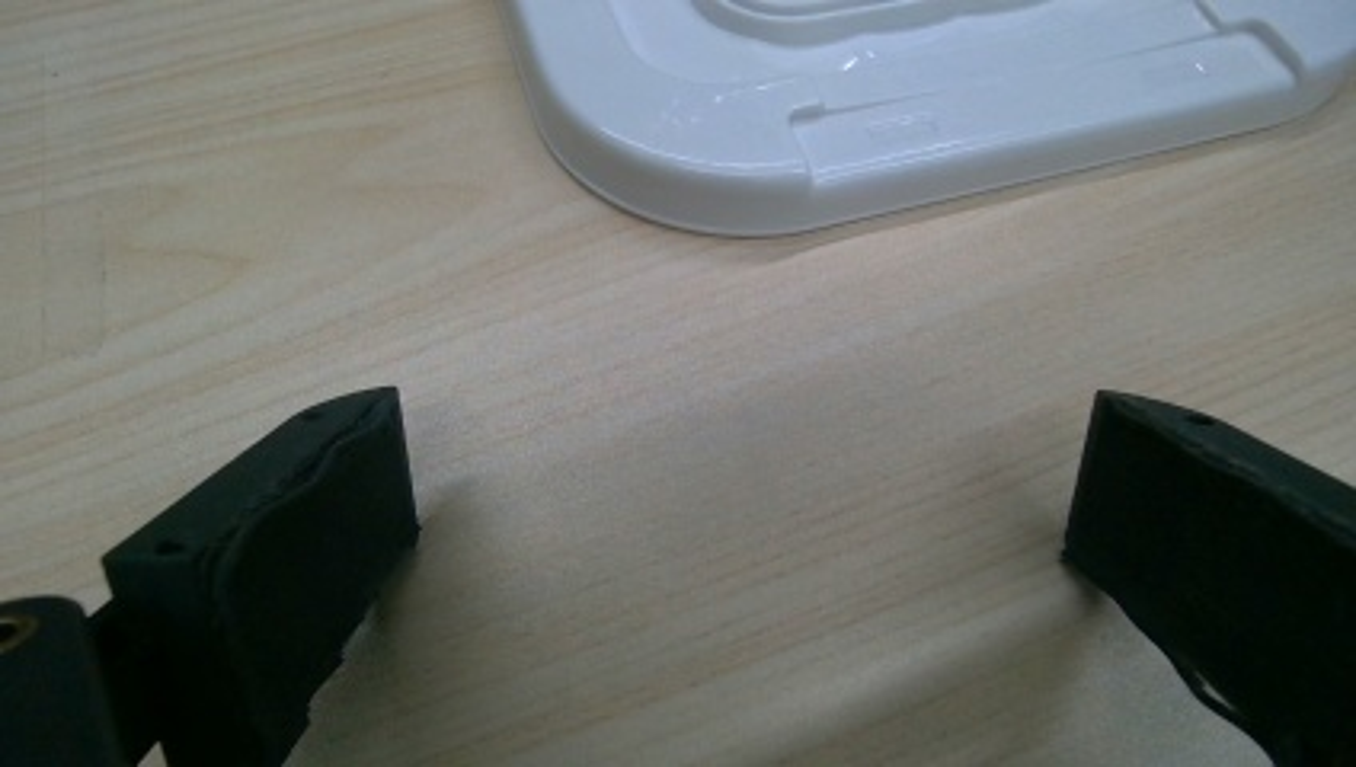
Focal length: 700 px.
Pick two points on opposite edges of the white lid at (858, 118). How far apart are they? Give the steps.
Physical size ≈ 14.1 cm
Opposite edges: (538, 118), (1293, 118)
Apparent size = 1293 − 538 = 755 px
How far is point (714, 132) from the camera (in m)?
0.115
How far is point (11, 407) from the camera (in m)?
0.109
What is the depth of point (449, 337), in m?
0.113
